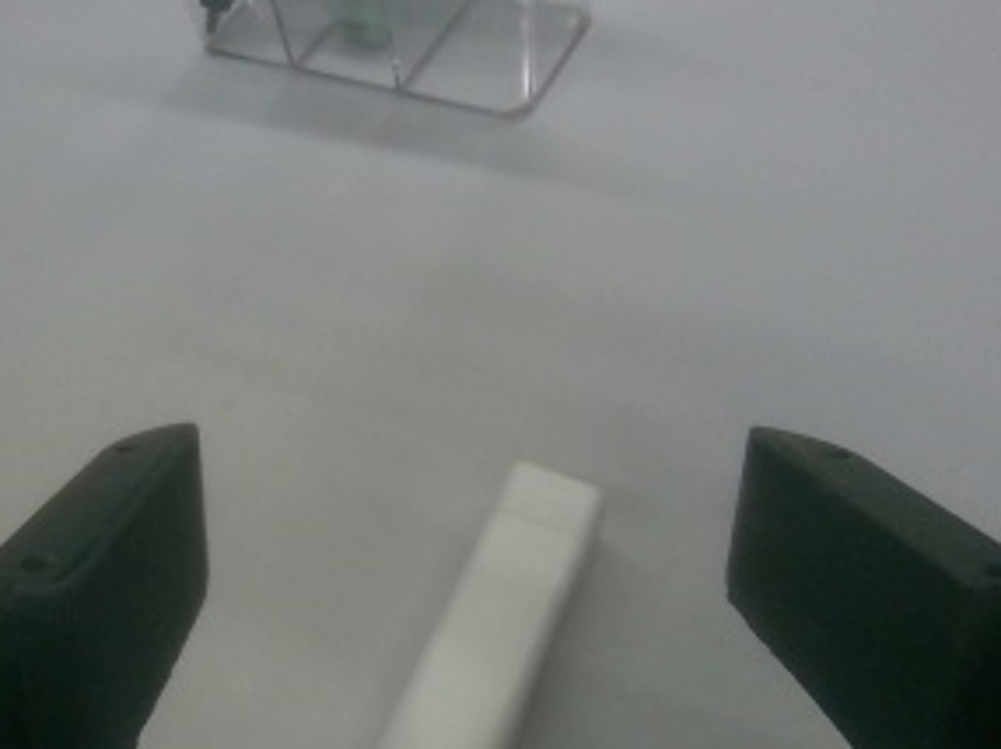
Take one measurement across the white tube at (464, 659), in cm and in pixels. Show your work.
Physical size ~ 1.9 cm
Endpoints: (427, 645), (531, 686)
Size in the image = sqrt((531 - 427)**2 + (686 - 645)**2) = 112 px
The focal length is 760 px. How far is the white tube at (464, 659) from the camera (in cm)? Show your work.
Depth = focal length * physical size / size in the image = 760 * 1.9 / 112 = 12.9 cm
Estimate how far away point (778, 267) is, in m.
0.19
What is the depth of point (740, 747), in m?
0.14
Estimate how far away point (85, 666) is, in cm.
6.6
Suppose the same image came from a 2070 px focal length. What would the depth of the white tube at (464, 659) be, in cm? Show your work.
Depth = focal length * physical size / size in the image = 2070 * 1.9 / 112 = 35.1 cm
